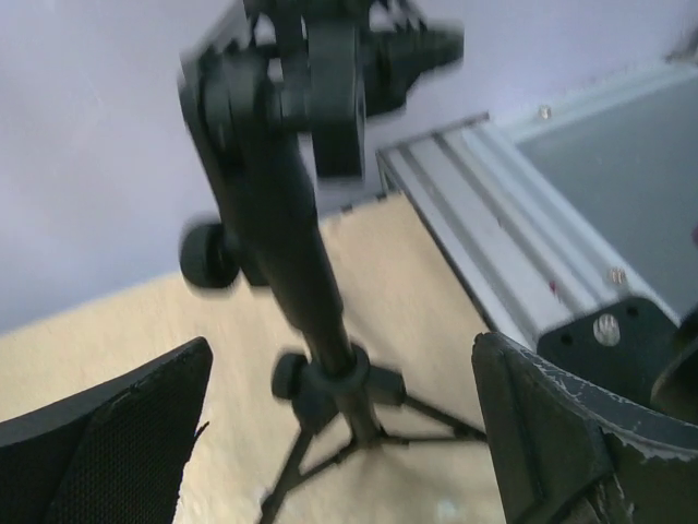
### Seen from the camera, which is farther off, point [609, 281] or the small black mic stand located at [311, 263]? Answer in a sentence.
Point [609, 281] sits farther back.

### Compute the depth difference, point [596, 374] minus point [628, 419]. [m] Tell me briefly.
About 0.150 m further away.

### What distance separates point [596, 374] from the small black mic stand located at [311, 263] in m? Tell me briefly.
About 0.177 m.

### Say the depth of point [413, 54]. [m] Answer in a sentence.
I'd say 0.128 m.

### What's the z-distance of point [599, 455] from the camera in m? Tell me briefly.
Maybe 0.073 m.

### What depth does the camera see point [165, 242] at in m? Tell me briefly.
About 0.366 m.

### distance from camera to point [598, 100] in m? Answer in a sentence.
The camera is 0.371 m from point [598, 100].

